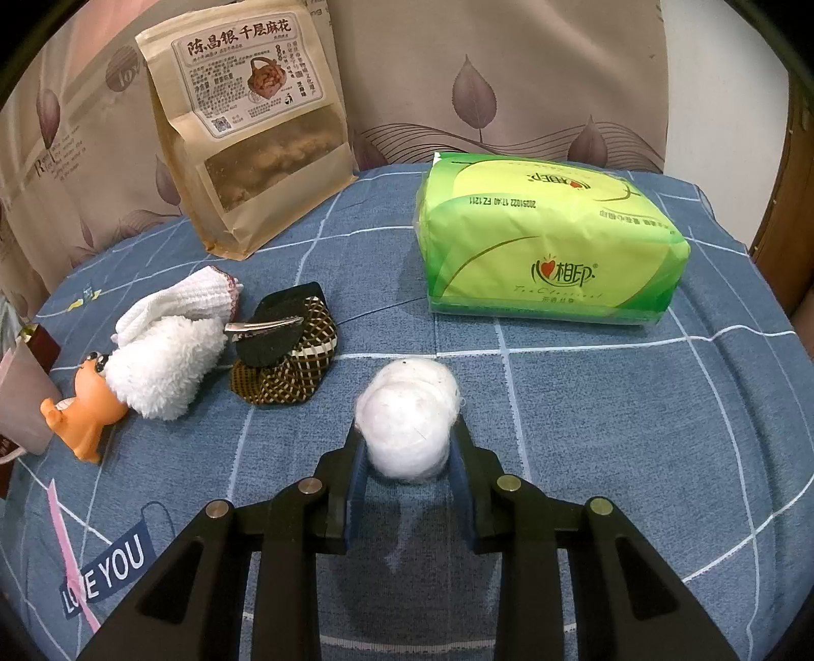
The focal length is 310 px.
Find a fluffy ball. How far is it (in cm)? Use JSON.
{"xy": [408, 407], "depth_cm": 10.2}
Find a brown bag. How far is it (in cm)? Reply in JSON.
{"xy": [247, 106], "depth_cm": 17.8}
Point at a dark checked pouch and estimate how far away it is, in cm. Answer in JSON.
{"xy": [281, 365], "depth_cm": 14.0}
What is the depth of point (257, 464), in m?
0.121
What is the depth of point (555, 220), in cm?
11.4
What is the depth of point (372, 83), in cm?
25.7
